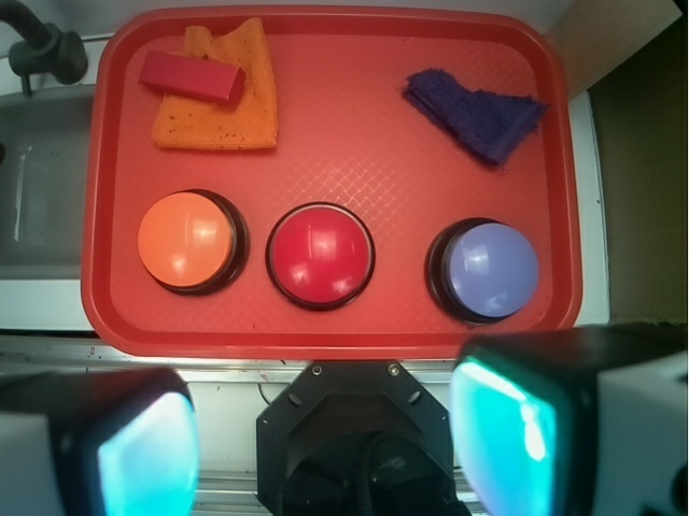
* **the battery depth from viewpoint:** No battery visible
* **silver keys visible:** NO
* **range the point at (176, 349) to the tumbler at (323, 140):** Tumbler not found
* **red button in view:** YES
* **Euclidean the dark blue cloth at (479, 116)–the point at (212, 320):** 26.9 centimeters
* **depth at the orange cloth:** 28.5 centimeters
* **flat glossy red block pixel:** (192, 79)
